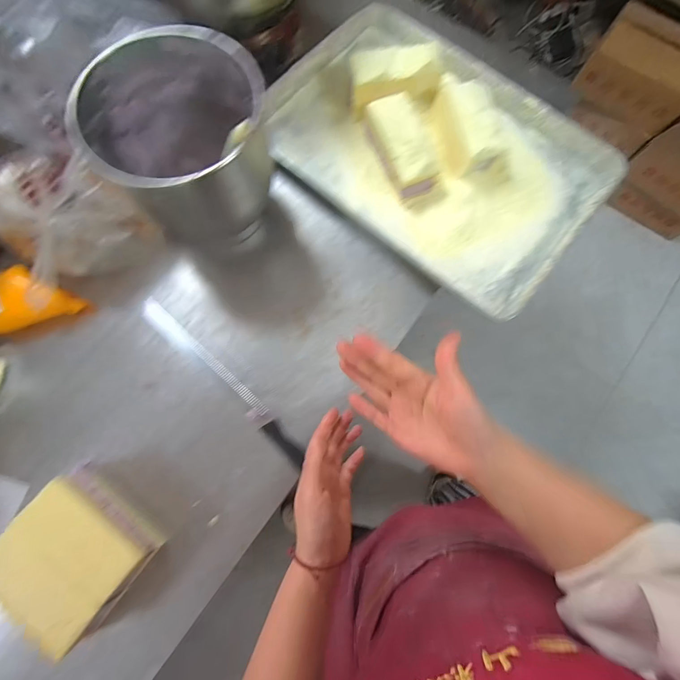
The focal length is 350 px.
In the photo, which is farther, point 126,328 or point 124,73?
point 126,328

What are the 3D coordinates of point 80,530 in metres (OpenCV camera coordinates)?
(-0.315, 0.232, 0.421)

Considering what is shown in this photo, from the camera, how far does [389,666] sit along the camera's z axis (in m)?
0.28

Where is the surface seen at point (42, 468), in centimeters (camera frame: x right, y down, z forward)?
(-43.0, 18.6, 50.1)

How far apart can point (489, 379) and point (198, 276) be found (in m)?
1.18

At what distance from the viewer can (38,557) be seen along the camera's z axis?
41.2cm

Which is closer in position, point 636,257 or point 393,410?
point 393,410

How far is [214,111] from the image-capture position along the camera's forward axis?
522 millimetres

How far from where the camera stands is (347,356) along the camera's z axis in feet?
1.04

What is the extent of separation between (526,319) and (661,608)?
4.071ft

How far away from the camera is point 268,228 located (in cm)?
63.3

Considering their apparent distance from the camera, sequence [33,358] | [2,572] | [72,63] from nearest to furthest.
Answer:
[2,572], [72,63], [33,358]

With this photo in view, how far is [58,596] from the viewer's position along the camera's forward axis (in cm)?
41.0

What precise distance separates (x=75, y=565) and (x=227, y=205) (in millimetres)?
498

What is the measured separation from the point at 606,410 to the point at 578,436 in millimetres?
137

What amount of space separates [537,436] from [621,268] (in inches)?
28.70

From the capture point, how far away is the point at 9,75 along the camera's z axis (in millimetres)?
429

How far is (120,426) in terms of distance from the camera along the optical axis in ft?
1.72

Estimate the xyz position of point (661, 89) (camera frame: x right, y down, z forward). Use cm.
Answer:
(92.8, -72.1, 99.9)

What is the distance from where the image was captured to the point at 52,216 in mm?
467

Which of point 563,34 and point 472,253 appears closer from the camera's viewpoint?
point 472,253

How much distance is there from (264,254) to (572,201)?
560 mm

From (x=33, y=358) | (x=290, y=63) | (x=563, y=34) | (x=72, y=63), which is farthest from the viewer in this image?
(x=563, y=34)
